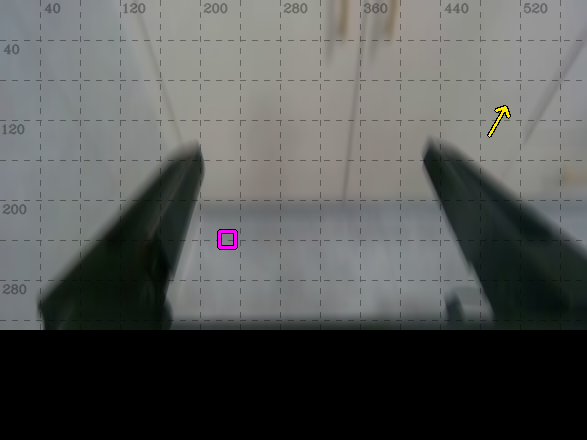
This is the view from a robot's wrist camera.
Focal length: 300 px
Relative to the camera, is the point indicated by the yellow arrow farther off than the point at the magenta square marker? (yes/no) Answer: no
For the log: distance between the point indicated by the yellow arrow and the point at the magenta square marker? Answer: 0.743 m
